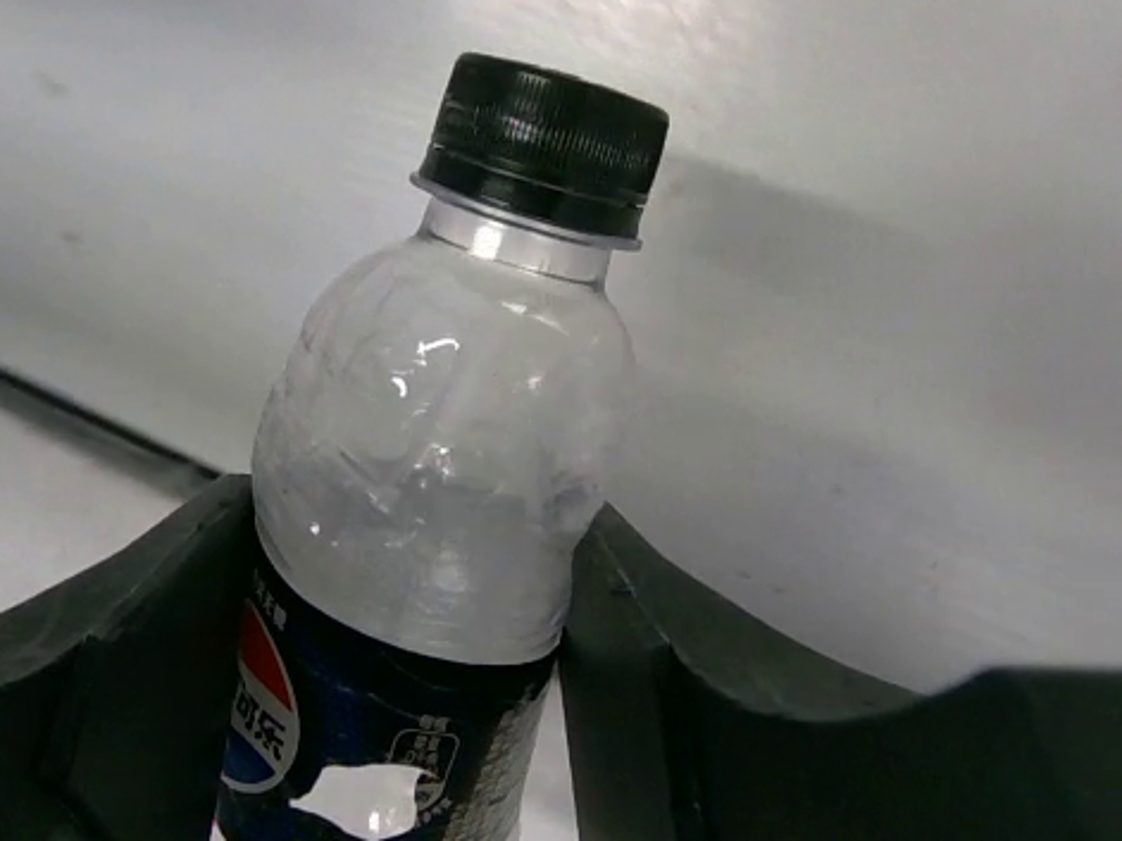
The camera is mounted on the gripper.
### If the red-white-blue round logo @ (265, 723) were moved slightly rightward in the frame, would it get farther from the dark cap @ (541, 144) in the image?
no

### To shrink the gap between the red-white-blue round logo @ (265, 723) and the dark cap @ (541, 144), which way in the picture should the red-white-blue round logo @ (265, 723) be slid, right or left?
right

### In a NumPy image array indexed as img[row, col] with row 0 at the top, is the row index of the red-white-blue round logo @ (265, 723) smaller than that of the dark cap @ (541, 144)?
no

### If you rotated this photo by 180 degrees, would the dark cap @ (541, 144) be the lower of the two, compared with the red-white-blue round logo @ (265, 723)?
yes

